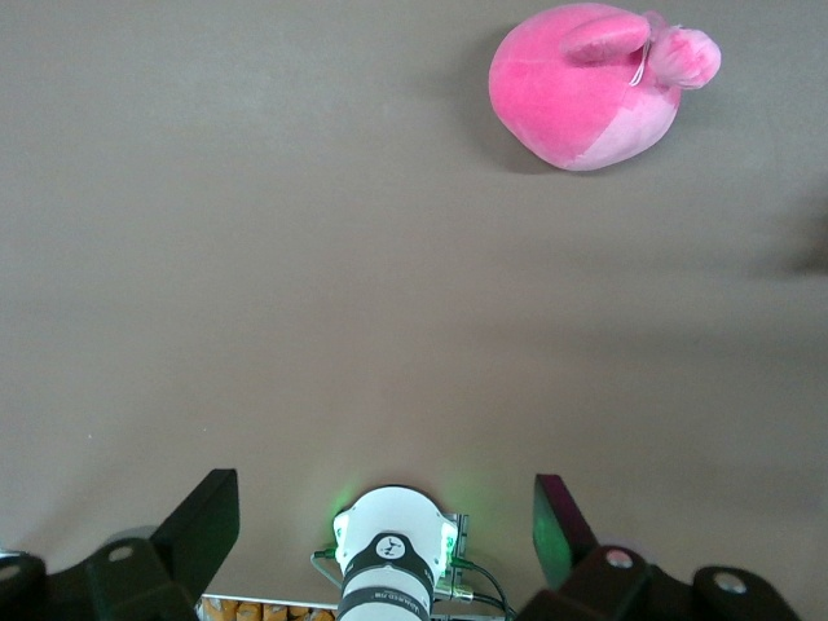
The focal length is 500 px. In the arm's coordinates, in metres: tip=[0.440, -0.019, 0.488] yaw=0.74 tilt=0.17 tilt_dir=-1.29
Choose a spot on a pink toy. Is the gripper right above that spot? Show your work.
Pink toy: pixel (588, 78)
Where the gripper would land: (437, 275)
Gap right in the picture ≈ 0.134 m
Gap up in the picture ≈ 0.191 m
Picture right, in the arm's axes = (cos(yaw), sin(yaw)) = (cos(0.74), sin(0.74)) = (0.738, 0.674)
Picture up, in the arm's axes = (-sin(yaw), cos(yaw)) = (-0.674, 0.738)
Move = gap right × picture right + gap up × picture up = 0.134 × (0.738, 0.674) + 0.191 × (-0.674, 0.738) = (-0.030, 0.231) m
New position = tip + move = (0.440, -0.019) + (-0.030, 0.231) = (0.410, 0.212) m
Distance to move = √((-0.030)² + 0.231²) = 0.233 m
Lined up (within 0.02 m)? 0.233 ≥ 0.02, so no
